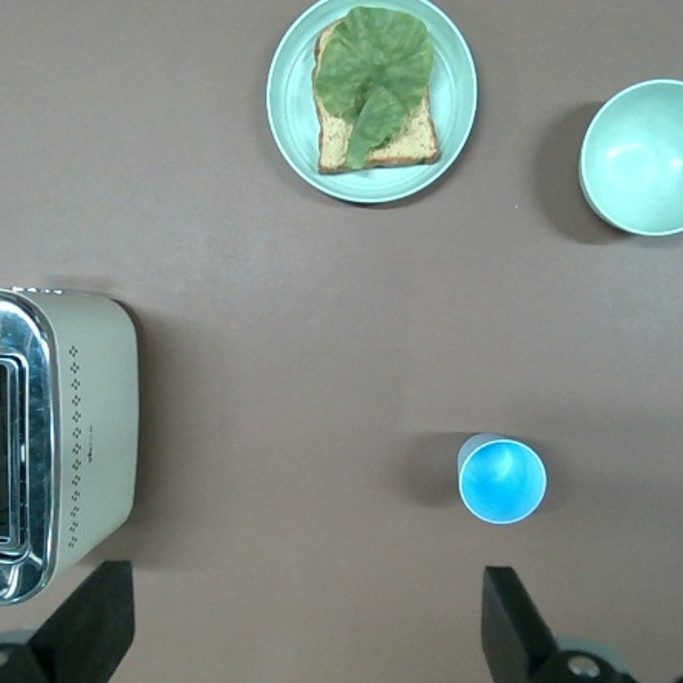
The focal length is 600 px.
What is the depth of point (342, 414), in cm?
61.6
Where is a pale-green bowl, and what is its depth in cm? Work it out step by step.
Position in the image: (659, 146)
Edge pixels: (658, 80), (658, 235)
Size in the image = 235 - 80 = 155 px
Actual size ~ 13.7 cm
Distance = focal length * actual size / size in the image = 600 * 13.7 / 155 = 53.0 cm
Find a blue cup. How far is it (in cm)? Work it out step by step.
Position in the image: (499, 470)
Edge pixels: (460, 478), (545, 478)
Size in the image = 545 - 460 = 85 px
Actual size ~ 8.1 cm
Distance = focal length * actual size / size in the image = 600 * 8.1 / 85 = 57.2 cm
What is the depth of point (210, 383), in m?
0.620
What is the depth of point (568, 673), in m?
0.105
